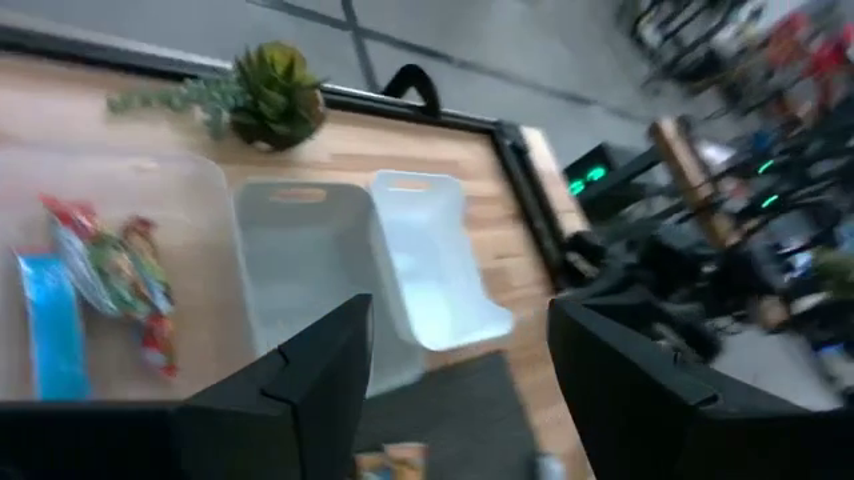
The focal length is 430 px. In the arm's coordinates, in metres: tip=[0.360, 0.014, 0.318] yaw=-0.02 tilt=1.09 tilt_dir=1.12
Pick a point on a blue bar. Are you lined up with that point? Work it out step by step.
Blue bar: pixel (51, 327)
Where the gripper would land if lowered vertically: (175, 453)
Offset right in the image ~ -0.101 m
Offset up in the image ~ 0.064 m
Image right, in the arm's axes = (cos(yaw), sin(yaw)) = (cos(-0.02), sin(-0.02)) = (1.000, -0.020)
Image up, in the arm's axes = (-sin(yaw), cos(yaw)) = (0.020, 1.000)
Move = offset right * image right + offset up * image up = -0.101 * (1.000, -0.020) + 0.064 * (0.020, 1.000) = (-0.100, 0.066) m
New position = tip + move = (0.360, 0.014) + (-0.100, 0.066) = (0.260, 0.080) m
Length of the move = sqrt((-0.100)**2 + 0.066**2) = 0.120 m
Lined up (within 0.02 m)? 0.120 >= 0.02, so no
